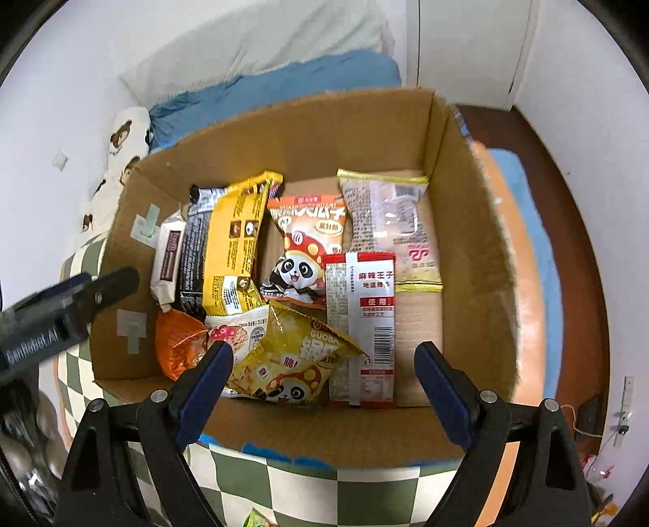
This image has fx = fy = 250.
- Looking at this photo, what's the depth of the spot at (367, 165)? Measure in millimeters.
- 239 millimeters
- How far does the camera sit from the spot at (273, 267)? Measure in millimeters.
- 241 millimeters
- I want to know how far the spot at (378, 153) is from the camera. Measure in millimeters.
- 221 millimeters
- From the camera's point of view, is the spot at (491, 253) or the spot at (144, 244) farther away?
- the spot at (144, 244)
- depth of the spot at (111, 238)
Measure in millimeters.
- 198 millimeters
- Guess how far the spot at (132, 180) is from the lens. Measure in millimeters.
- 214 millimeters
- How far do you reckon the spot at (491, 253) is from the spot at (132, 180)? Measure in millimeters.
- 348 millimeters
